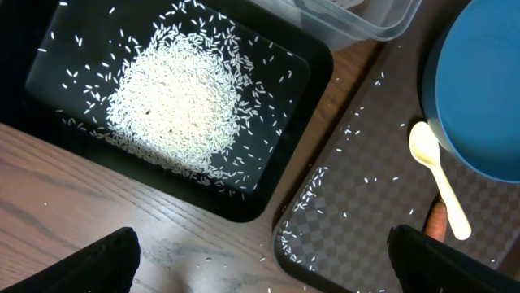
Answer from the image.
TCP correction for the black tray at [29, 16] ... Left by 20 cm and up by 7 cm
